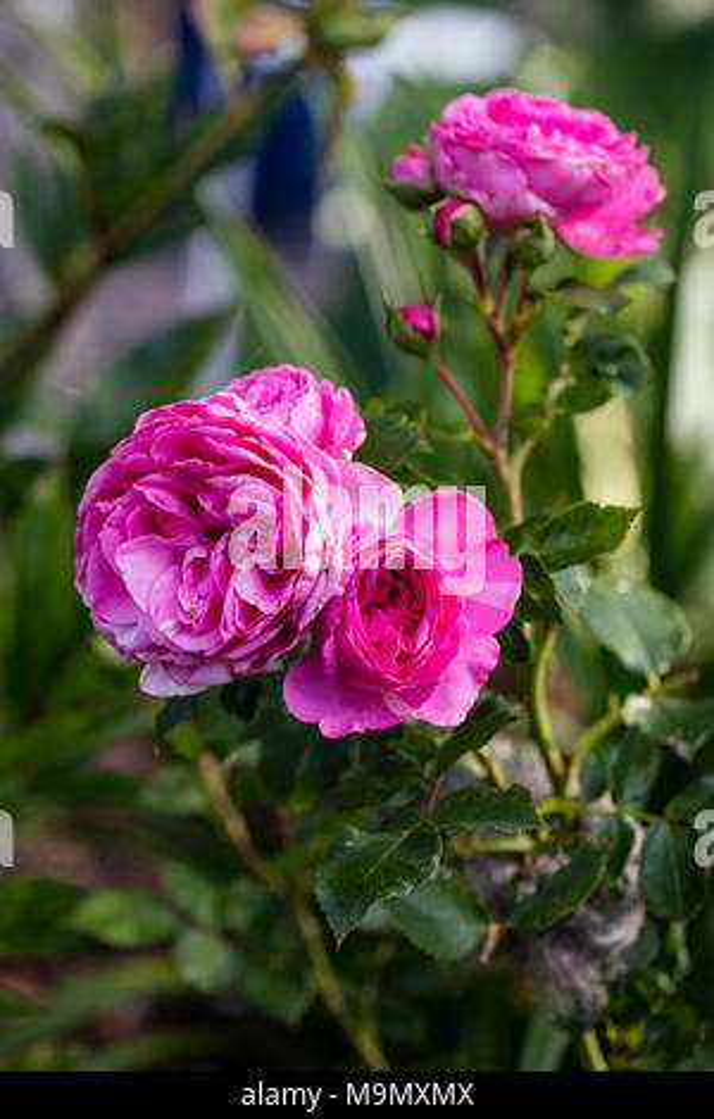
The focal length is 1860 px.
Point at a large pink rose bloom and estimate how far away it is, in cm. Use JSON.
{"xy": [210, 541], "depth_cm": 43.0}
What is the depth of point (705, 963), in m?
0.513
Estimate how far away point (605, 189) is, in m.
0.458
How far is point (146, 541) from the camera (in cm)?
42.8
